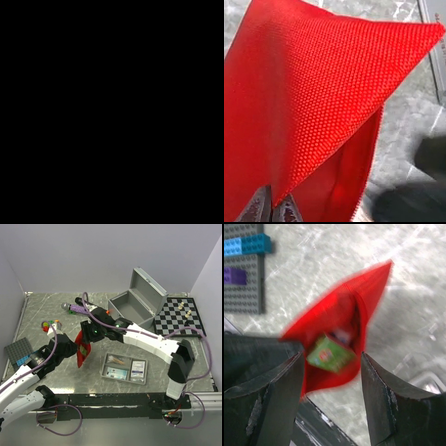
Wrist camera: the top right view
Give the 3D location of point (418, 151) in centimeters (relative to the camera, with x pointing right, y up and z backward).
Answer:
(3.6, -1.8, -17.8)

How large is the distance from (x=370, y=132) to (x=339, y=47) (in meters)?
0.046

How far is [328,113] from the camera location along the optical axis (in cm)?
14.3

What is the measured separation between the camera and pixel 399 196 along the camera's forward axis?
4.93 inches

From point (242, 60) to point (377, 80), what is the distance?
0.229 feet

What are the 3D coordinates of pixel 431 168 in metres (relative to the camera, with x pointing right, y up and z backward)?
(0.041, -0.025, -0.176)

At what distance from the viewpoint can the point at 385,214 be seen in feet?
0.423

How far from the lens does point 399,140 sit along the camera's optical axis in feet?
1.404

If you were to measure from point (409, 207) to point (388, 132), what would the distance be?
295 mm

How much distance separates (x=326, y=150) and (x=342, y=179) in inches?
2.57

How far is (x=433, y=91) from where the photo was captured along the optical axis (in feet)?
1.525

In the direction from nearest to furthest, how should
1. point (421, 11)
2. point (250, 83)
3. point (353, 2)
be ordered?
point (250, 83), point (353, 2), point (421, 11)

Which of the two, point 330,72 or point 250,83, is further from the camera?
point 250,83

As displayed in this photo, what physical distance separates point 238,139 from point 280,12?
6.3cm

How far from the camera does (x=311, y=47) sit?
16.1 cm

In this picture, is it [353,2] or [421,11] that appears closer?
[353,2]

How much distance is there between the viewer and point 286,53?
0.534 feet

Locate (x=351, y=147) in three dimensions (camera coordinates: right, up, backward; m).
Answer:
(0.008, -0.018, -0.194)

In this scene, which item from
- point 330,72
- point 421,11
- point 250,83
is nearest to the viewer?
point 330,72

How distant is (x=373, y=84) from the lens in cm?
15.2

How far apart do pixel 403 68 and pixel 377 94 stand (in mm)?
15

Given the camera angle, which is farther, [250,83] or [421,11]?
[421,11]

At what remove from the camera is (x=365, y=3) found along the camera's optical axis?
408mm
